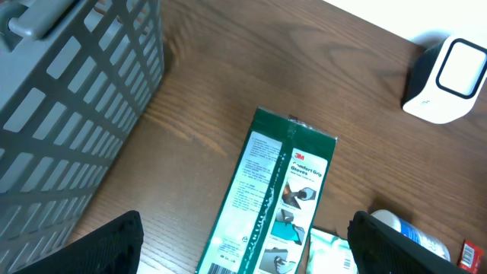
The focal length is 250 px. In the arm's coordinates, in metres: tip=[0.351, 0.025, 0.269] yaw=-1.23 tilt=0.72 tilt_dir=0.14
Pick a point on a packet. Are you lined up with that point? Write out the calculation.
Packet: pixel (256, 243)
Going straight down, the gripper lands at: (211, 205)
Gap right in the picture ≈ 0.063 m
Gap up in the picture ≈ -0.050 m
Picture right, in the arm's axes = (cos(yaw), sin(yaw)) = (cos(-1.23), sin(-1.23)) = (0.334, -0.942)
Picture up, in the arm's axes = (-sin(yaw), cos(yaw)) = (0.942, 0.334)
Move = gap right * picture right + gap up * picture up = 0.063 * (0.334, -0.942) + (-0.050) * (0.942, 0.334) = (-0.026, -0.076) m
Target = tip + move = (0.351, 0.025) + (-0.026, -0.076) = (0.325, -0.051) m
Length of the move = sqrt((-0.026)^2 + (-0.076)^2) = 0.080 m
Lined up (within 0.02 m)? 0.080 >= 0.02, so no
